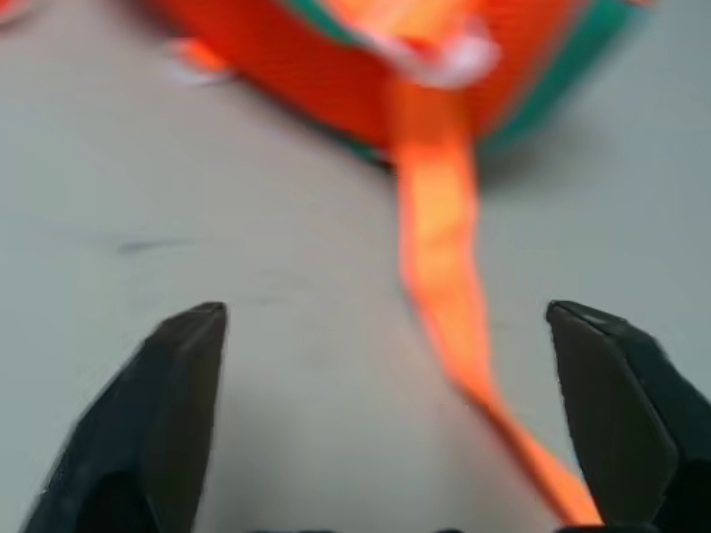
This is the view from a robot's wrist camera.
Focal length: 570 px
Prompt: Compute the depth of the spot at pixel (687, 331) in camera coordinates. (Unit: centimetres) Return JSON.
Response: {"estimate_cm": 27.1}

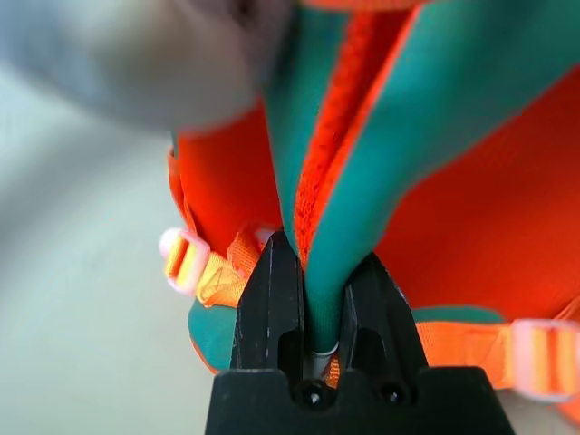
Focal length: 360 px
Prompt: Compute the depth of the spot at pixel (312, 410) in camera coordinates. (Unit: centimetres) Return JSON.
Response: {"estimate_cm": 6.1}

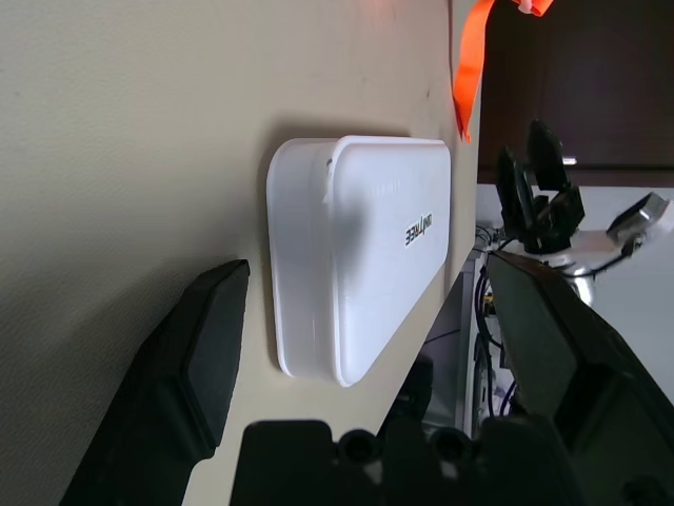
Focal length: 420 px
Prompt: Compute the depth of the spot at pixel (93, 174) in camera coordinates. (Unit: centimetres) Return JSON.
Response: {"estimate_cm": 8.9}

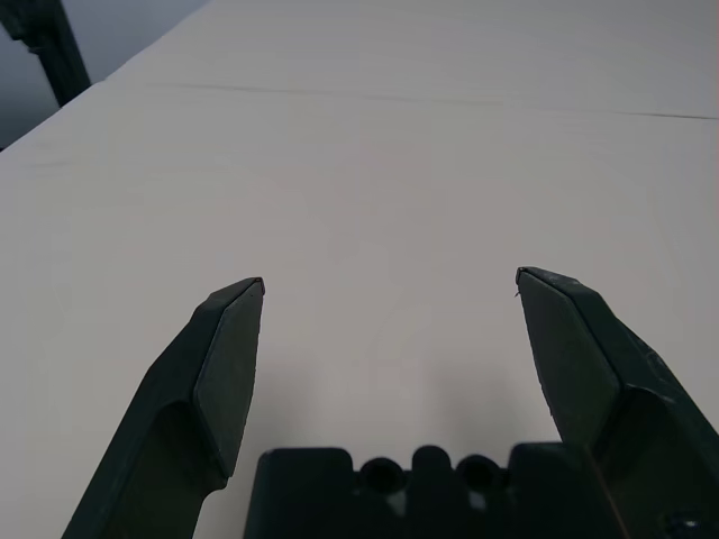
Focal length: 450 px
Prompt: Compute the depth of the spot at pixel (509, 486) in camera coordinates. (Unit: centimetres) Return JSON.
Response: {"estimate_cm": 6.1}

